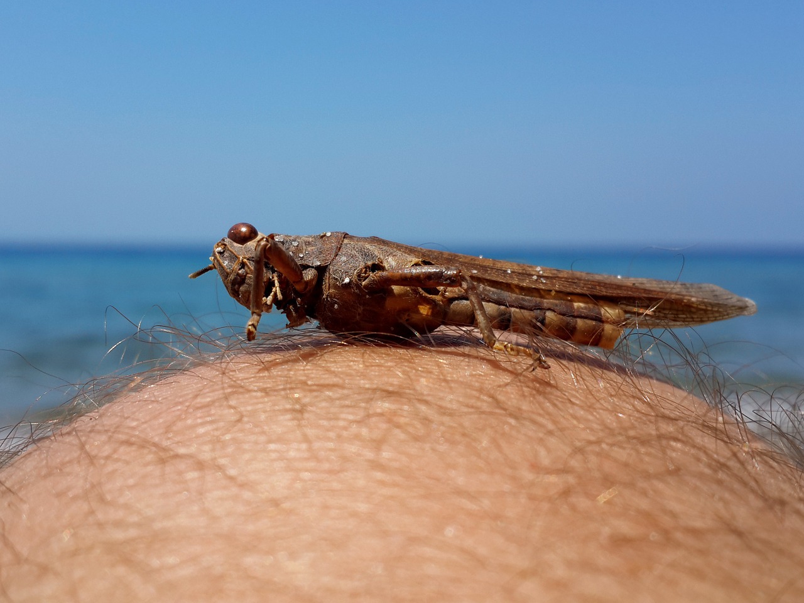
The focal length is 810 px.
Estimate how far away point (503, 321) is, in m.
0.083
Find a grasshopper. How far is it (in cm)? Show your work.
Position in the image: (447, 291)
Endpoints: (190, 275), (752, 311)
Apparent size = √((752 - 190)² + (311 - 275)²) = 563 px
Real size ≈ 5.8 cm
Depth = focal length × real size / apparent size = 810 × 5.8 / 563 = 8.3 cm
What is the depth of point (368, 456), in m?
0.048
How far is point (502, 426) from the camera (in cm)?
5.0
